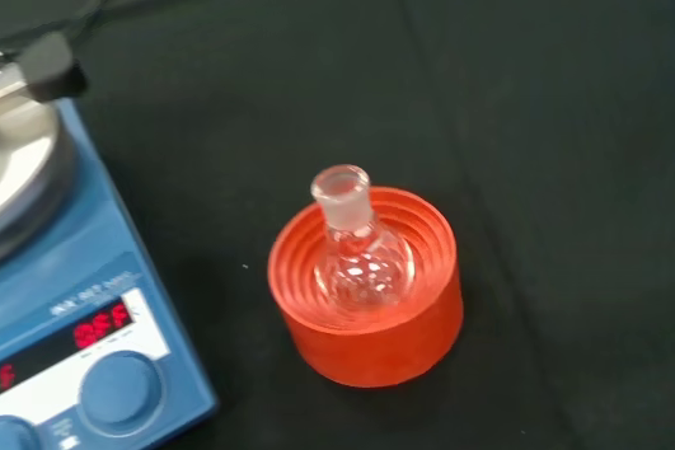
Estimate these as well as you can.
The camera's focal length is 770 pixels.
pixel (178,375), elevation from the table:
3 cm
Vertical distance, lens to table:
36 cm
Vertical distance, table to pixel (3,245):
7 cm
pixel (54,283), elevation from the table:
5 cm
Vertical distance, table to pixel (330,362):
2 cm
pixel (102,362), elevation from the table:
5 cm
